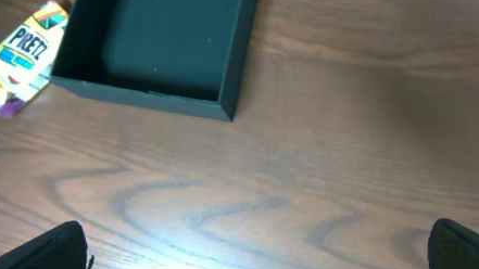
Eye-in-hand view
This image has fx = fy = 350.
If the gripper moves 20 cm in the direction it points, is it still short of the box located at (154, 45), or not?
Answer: Yes
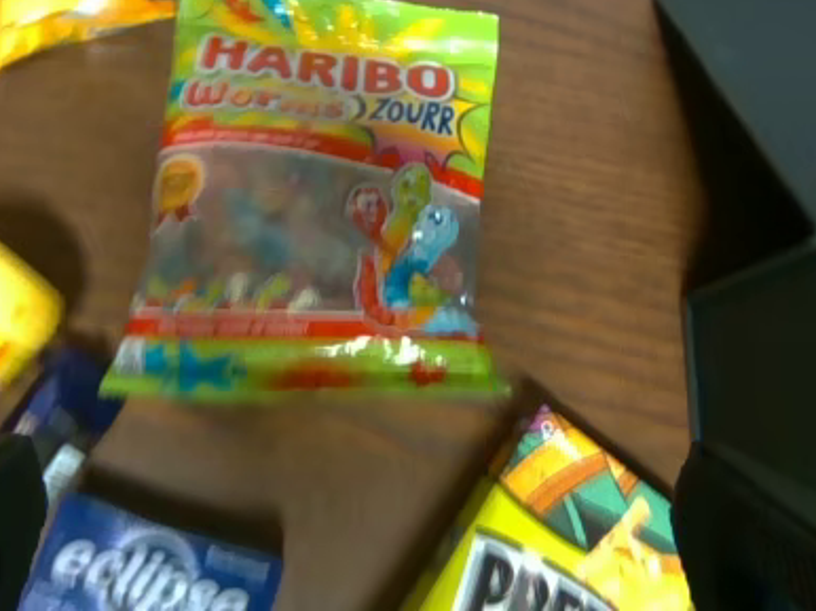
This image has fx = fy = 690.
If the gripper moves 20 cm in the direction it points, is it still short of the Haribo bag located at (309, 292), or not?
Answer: No
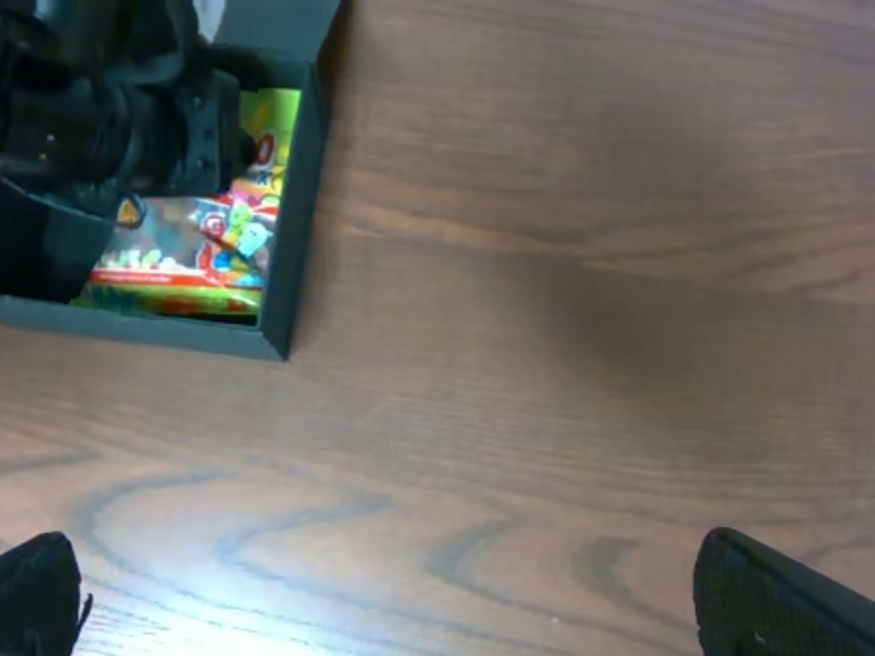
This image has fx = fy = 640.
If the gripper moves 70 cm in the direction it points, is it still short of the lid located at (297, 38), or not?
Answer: No
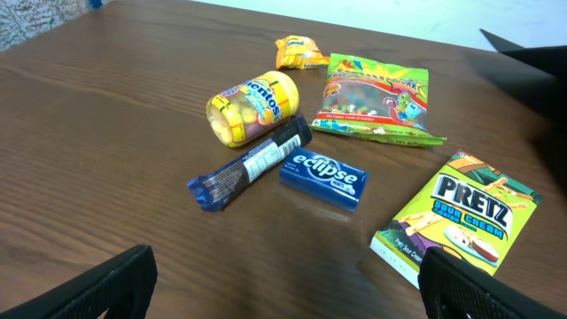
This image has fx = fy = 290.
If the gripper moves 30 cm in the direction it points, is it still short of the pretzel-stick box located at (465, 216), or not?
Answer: No
